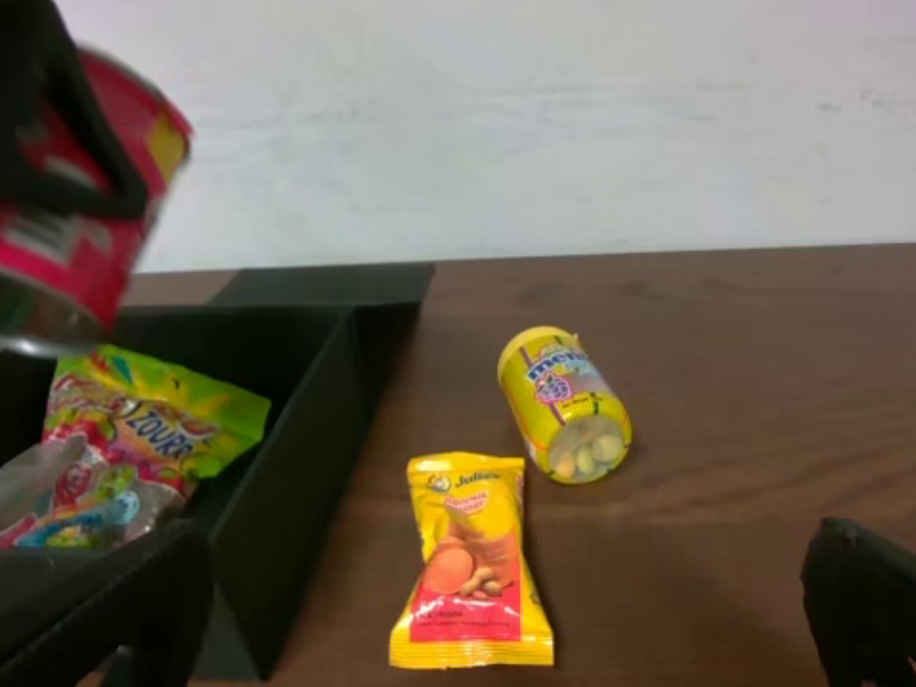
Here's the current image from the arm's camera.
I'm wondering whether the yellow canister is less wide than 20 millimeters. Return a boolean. False
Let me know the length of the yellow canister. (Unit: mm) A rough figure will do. 95
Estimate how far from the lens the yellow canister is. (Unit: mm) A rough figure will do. 311
